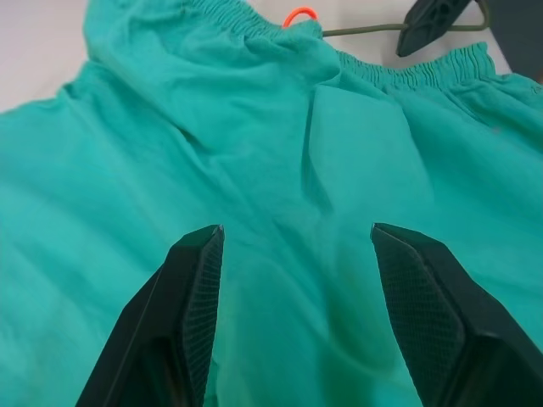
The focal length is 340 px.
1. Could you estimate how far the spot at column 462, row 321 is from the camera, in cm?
It's about 6.0 centimeters away.
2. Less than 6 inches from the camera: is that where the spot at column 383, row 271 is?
Yes
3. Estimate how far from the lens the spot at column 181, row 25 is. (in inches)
8.7 inches, roughly.
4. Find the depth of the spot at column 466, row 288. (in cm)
Somewhere near 6.6 centimeters.
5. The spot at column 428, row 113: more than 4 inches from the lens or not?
Yes
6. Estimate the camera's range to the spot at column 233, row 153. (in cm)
Around 19.1 centimeters.
